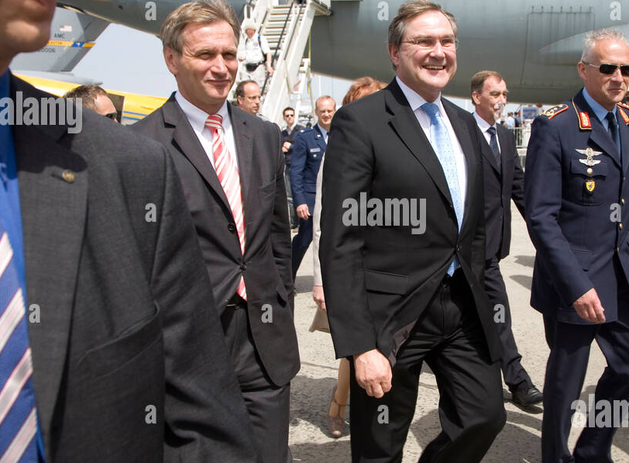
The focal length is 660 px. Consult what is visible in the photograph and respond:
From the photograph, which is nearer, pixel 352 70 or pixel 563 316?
pixel 563 316

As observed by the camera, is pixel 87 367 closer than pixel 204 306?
Yes

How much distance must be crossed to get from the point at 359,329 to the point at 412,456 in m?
1.63

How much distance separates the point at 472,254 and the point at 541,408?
2.19 metres

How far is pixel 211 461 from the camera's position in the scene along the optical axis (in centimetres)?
116

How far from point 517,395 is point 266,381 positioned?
2.51 m

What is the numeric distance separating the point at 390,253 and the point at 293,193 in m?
4.85

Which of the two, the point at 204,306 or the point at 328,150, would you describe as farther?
the point at 328,150

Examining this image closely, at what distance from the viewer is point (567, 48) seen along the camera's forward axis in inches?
590

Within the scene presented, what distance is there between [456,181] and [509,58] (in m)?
14.0

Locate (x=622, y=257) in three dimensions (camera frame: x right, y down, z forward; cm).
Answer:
(160, 13, 330)

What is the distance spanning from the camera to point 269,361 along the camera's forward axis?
271cm

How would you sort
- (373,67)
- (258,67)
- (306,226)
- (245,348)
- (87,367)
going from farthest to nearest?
1. (373,67)
2. (258,67)
3. (306,226)
4. (245,348)
5. (87,367)

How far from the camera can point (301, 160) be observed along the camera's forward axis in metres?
7.17

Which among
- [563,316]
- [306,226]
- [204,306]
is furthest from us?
[306,226]

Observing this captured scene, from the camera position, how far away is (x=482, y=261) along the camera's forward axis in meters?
2.89

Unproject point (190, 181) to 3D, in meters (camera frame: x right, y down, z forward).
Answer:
(-0.48, -0.20, 2.68)

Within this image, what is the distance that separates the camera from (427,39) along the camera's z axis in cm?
272

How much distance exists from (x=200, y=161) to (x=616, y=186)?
6.93 ft

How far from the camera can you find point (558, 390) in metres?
3.34

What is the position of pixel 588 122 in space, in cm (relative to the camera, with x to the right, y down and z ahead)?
(142, -57, 334)

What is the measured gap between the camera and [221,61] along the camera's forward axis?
2.89 meters

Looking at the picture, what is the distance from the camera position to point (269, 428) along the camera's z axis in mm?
2697
